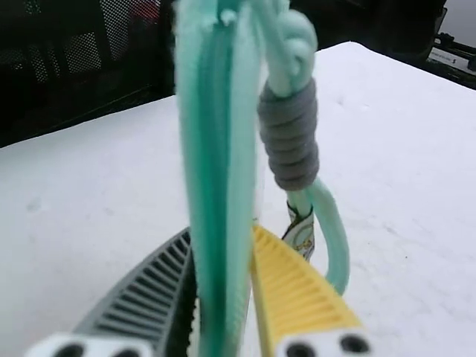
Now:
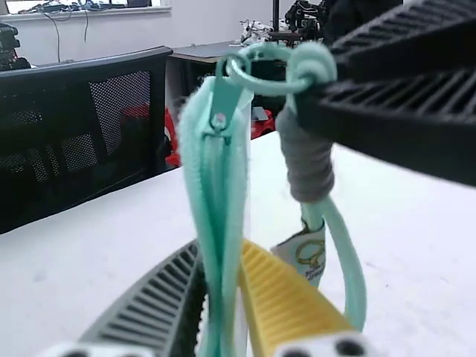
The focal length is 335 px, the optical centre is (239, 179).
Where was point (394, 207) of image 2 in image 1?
[422, 146]
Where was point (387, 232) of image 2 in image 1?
[411, 174]
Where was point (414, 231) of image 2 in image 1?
[440, 176]
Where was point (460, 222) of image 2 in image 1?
out of view
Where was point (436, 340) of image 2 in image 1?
[448, 304]
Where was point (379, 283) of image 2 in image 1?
[395, 233]
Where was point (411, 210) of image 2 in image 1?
[440, 150]
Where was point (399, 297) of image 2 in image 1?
[415, 250]
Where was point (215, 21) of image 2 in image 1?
out of view
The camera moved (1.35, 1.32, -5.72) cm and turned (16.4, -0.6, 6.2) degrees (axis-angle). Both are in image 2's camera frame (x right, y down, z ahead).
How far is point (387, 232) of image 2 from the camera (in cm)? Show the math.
Same point in image 1: (411, 174)
Lens distortion: small
Without the rotation = (411, 174) rotated by (-16.4, 0.6, -6.2) degrees = (424, 252)
Disparity in x = 424 - 387 = 37 px
Pixels from centre = 424 - 239 = 185 px
Depth = (focal length * move right - pixels from centre * move ahead) / disparity = (335 * 1.35 - 185 * (-5.72)) / 37 = (452.25 - (-1058.2)) / 37 = 1510.45 / 37 = 40.8 cm
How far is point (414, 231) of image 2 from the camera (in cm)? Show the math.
Same point in image 1: (440, 176)
Lens distortion: small
Without the rotation = (440, 176) rotated by (-16.4, 0.6, -6.2) degrees = (455, 251)
Disparity in x = 455 - 414 = 41 px
Pixels from centre = 455 - 239 = 216 px
Depth = (focal length * move right - pixels from centre * move ahead) / disparity = (335 * 1.35 - 216 * (-5.72)) / 41 = (452.25 - (-1235.52)) / 41 = 1687.77 / 41 = 41.2 cm
